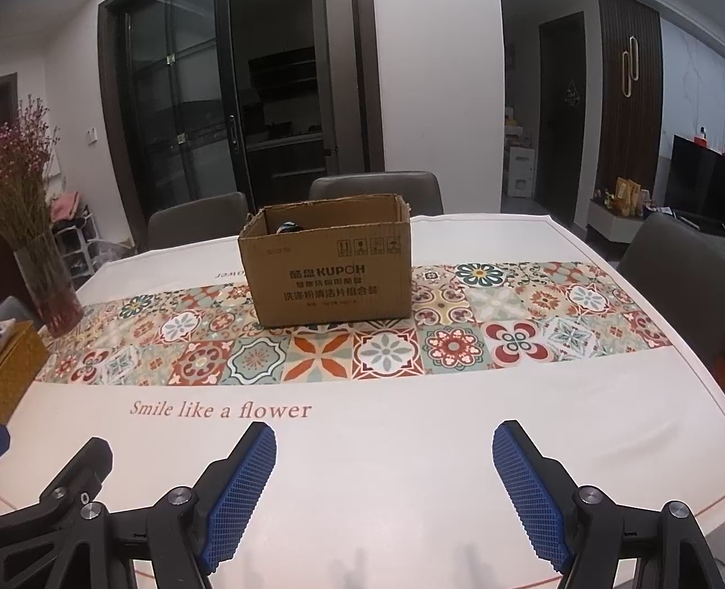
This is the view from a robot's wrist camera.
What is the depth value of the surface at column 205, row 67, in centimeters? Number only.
142.9
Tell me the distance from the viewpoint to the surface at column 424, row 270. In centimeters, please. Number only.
64.4
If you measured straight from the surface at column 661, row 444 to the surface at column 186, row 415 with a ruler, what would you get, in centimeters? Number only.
59.7
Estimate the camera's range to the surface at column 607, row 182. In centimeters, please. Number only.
216.6
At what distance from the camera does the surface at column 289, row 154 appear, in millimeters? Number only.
3503
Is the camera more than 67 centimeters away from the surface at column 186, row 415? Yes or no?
No.
